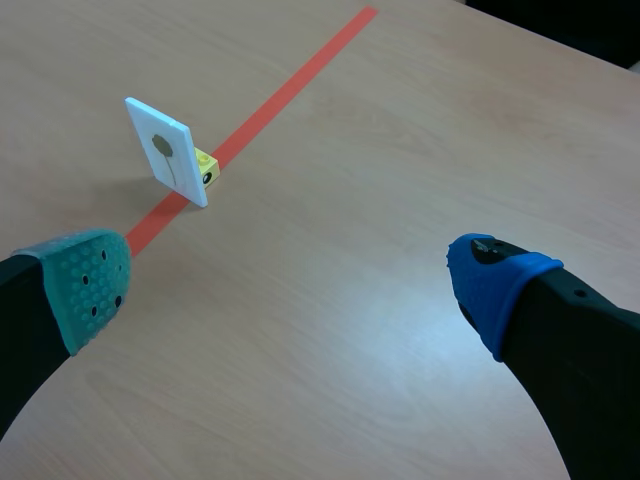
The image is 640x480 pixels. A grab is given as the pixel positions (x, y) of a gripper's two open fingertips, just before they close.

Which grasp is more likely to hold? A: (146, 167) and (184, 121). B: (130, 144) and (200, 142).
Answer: A

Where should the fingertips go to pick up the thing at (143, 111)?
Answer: [[127, 116], [203, 170]]

